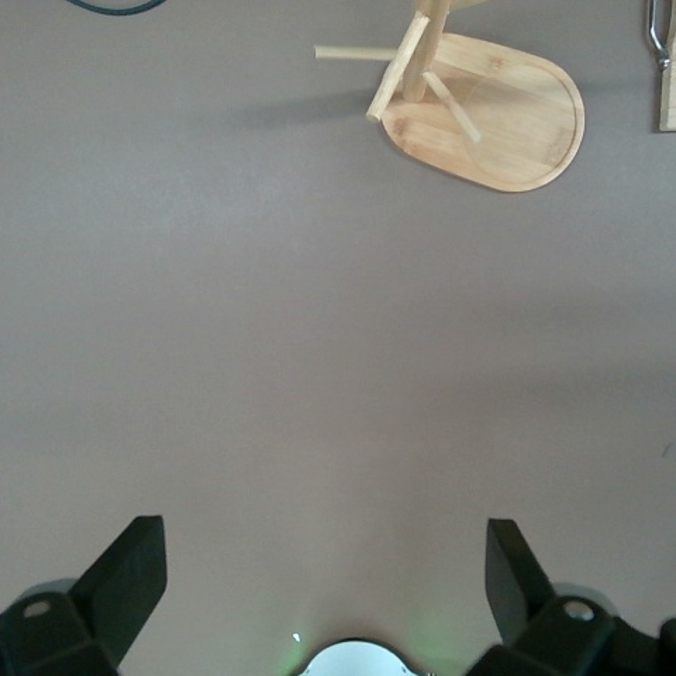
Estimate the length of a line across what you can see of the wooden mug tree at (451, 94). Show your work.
Real size ≈ 13.9 cm
Endpoints: (404, 150), (495, 44)
Size in the image = √((495 − 404)² + (150 − 44)²) = 140 px
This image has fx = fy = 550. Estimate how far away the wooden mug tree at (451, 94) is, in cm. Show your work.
Distance = focal length × real size / size in the image = 550 × 13.9 / 140 = 54.6 cm
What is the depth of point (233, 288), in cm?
62.8
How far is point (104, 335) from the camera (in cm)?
64.6
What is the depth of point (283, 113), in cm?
58.9
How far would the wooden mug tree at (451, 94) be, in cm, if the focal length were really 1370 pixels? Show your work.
Distance = focal length × real size / size in the image = 1370 × 13.9 / 140 = 136.0 cm
